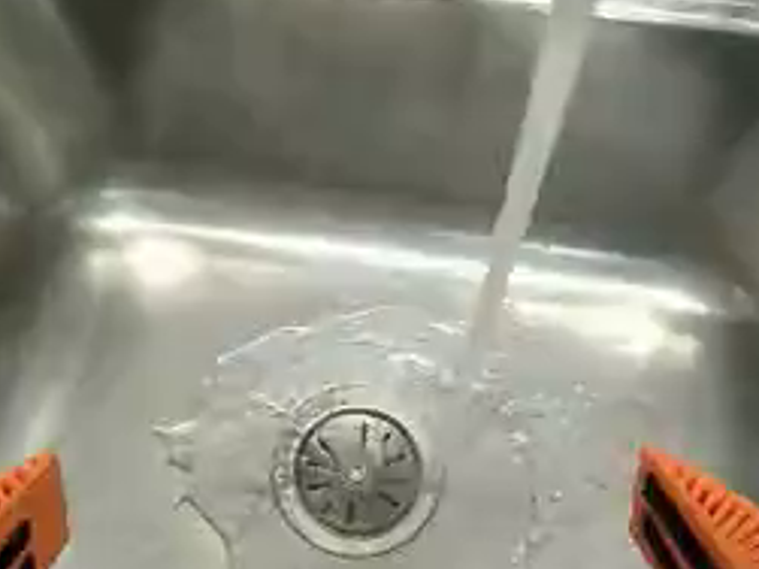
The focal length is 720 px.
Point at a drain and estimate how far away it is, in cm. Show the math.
Pixel: (358, 455)
Endpoints: (291, 475), (421, 475)
Size in the image = 421 - 291 = 130 px
Physical size ≈ 8.6 cm
Depth = focal length × physical size / size in the image = 720 × 8.6 / 130 = 47.6 cm
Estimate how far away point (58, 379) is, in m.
0.492
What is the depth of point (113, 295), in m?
0.514
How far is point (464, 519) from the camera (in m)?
0.459
